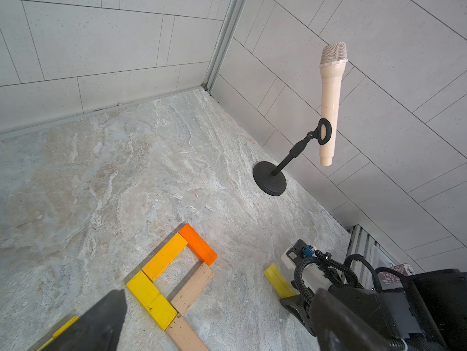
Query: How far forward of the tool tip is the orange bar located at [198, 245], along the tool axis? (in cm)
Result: 23 centimetres.
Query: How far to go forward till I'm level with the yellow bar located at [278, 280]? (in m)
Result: 0.23 metres.
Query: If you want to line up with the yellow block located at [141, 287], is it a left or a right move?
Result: Left.
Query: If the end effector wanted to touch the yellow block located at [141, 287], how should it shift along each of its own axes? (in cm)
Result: Left: 12 centimetres, then down: 19 centimetres, then forward: 15 centimetres.
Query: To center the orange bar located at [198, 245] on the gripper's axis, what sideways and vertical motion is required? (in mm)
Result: Left: 40 millimetres, then down: 191 millimetres.
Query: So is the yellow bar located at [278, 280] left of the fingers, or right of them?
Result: Right.
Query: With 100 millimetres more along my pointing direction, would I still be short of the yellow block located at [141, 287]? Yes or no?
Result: Yes.
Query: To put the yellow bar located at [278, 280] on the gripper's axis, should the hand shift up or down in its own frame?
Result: Down.
